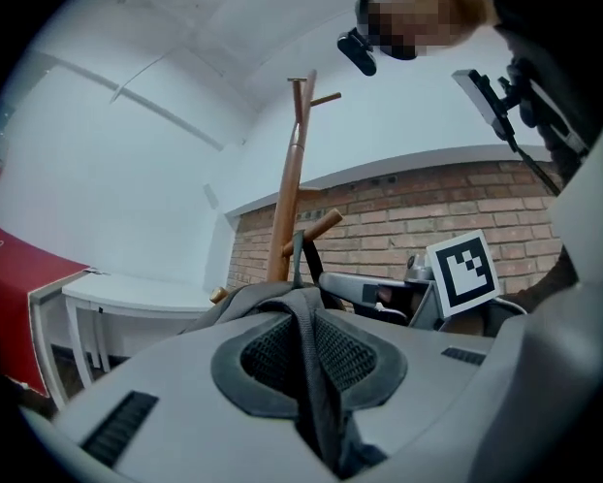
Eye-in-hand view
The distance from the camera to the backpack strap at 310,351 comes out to 0.093 meters.
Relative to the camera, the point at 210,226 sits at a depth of 1.150 meters.
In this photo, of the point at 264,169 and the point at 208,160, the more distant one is the point at 208,160.
